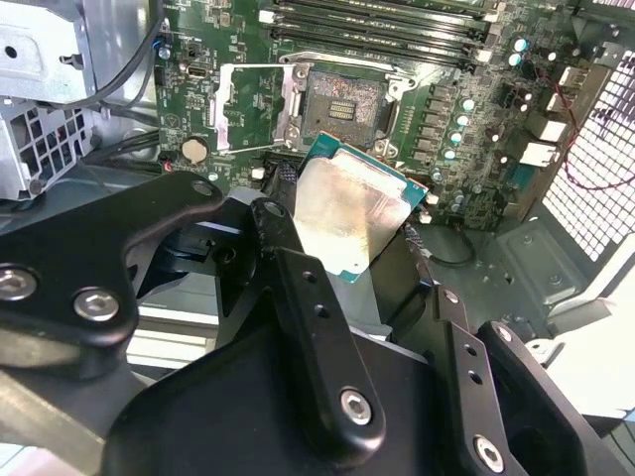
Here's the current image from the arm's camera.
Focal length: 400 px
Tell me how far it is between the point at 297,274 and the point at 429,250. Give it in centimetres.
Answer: Roughly 26.8 centimetres
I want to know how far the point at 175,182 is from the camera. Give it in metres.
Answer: Roughly 0.099 metres
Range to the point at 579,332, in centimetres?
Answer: Roughly 23.1 centimetres
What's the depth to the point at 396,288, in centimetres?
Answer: Roughly 13.0 centimetres
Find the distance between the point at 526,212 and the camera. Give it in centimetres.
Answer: Roughly 31.8 centimetres
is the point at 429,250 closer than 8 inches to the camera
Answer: No
